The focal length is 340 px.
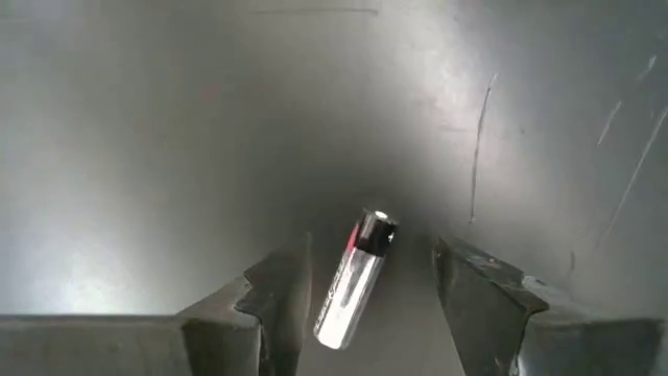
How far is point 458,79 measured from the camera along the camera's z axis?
0.415ft

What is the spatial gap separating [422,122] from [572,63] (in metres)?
0.057

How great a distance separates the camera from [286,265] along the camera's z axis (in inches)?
3.08

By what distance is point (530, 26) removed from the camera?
12.0 centimetres

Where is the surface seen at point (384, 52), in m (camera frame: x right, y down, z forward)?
(0.018, -0.052, 0.129)

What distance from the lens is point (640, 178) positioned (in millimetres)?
118

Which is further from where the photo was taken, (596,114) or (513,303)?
(596,114)

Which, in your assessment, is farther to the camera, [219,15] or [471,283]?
[219,15]

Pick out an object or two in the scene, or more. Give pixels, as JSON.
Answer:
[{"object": "silver battery", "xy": [355, 278]}]

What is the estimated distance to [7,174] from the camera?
0.152 meters

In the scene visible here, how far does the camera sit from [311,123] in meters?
0.133

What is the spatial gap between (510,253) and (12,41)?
0.234 meters

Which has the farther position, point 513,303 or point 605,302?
point 605,302

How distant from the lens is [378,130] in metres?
0.130

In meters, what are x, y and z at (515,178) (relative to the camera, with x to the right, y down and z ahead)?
(0.066, -0.004, 0.125)

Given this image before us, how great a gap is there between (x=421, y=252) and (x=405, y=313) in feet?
0.081

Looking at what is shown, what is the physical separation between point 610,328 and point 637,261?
10.3cm

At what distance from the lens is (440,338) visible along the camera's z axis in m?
0.127
